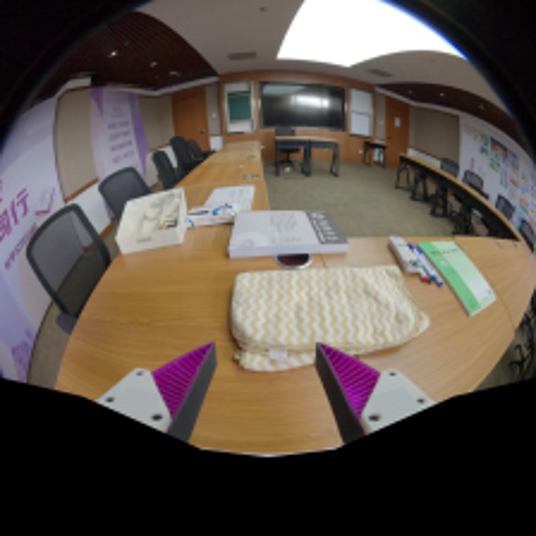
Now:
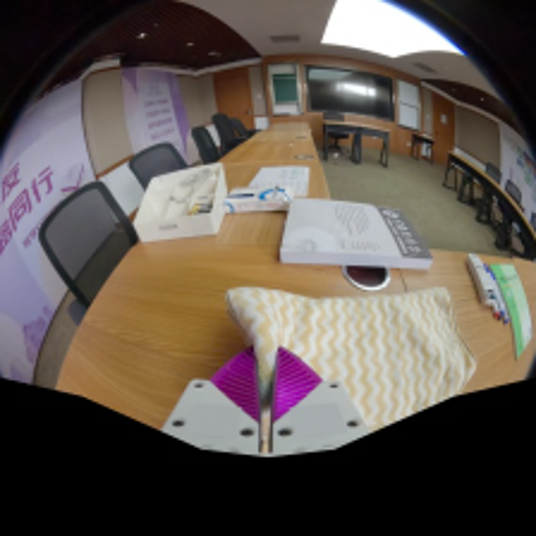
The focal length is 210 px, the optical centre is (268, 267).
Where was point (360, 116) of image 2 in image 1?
[312, 128]
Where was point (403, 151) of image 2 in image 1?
[355, 159]
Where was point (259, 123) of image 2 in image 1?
[214, 143]
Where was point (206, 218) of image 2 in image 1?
[173, 232]
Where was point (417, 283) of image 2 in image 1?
[336, 262]
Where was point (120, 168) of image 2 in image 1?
[86, 192]
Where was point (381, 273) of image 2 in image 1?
[305, 258]
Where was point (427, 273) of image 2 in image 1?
[346, 255]
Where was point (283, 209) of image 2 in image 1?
[231, 221]
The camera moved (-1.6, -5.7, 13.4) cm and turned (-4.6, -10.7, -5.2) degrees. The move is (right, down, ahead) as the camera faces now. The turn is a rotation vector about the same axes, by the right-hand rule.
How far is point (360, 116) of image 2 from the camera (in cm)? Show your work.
Match in image 1: (312, 128)
Lens distortion: too large to triangulate
Depth by eye ≈ 384.0 cm
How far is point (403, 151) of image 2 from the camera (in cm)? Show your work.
Match in image 1: (355, 159)
Lens distortion: too large to triangulate
Depth by eye ≈ 420.2 cm
